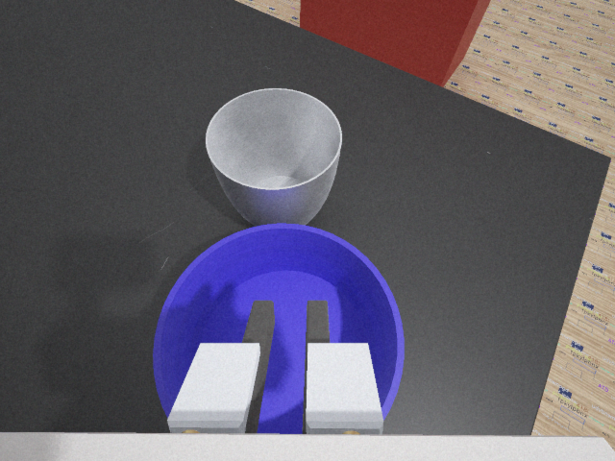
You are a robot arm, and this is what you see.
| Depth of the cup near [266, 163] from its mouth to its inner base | 3.5 inches |
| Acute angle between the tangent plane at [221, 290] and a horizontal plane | 84 degrees |
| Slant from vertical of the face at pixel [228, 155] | 7 degrees |
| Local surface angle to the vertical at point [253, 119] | 3 degrees |
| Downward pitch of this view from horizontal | 61 degrees |
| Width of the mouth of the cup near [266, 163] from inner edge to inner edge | 3.7 inches |
